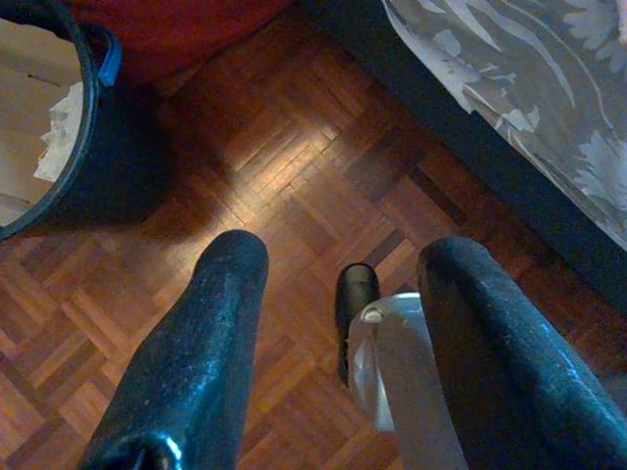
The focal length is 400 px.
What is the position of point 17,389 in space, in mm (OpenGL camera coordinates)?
(-516, -264, -686)

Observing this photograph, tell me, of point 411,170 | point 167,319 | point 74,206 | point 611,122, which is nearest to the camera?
point 167,319

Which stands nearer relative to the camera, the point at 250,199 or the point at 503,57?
the point at 503,57

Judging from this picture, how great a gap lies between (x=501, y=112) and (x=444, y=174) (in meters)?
0.21

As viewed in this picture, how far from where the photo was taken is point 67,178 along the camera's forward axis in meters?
0.37

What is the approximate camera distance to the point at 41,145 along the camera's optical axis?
1.756 feet

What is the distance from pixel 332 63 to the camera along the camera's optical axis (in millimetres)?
641

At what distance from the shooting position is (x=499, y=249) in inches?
24.87

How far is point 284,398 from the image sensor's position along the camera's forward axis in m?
0.65

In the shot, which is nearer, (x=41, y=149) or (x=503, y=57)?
(x=503, y=57)

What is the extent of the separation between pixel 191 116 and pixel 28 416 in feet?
1.93

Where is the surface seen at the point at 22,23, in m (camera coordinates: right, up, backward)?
(-0.327, 0.239, -0.440)

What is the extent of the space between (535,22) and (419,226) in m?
0.36

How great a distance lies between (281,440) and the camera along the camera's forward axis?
655 millimetres

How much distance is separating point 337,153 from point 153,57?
1.010ft

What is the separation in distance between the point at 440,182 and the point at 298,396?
1.366 feet

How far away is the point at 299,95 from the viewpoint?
0.65 metres

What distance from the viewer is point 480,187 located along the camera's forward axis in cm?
63.0

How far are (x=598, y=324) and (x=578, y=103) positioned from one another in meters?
0.44

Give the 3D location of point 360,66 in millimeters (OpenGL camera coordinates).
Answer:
(73, 276, -637)

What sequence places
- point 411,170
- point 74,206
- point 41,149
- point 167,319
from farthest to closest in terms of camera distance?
point 411,170 > point 41,149 > point 74,206 > point 167,319

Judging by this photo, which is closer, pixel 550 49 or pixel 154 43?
pixel 550 49

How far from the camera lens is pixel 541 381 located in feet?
0.19
